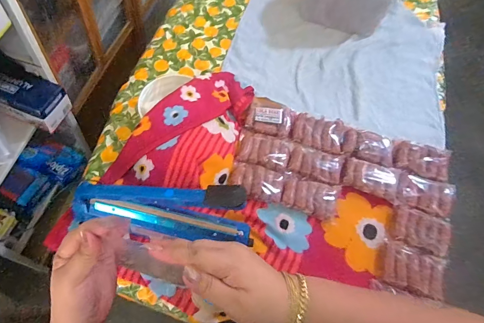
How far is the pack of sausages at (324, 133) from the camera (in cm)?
88.6
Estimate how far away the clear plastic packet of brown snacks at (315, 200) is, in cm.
78.8
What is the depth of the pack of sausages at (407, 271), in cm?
71.4
